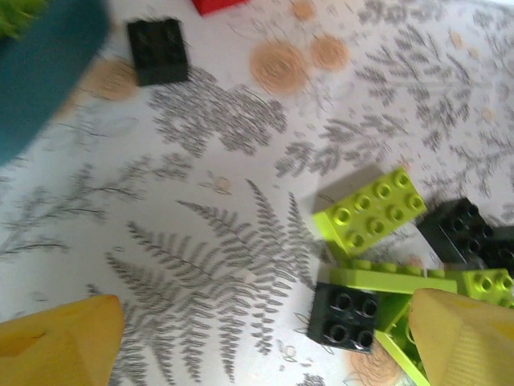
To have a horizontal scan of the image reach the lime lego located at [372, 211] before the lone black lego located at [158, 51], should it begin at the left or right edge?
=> right
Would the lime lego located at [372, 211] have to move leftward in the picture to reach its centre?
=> yes
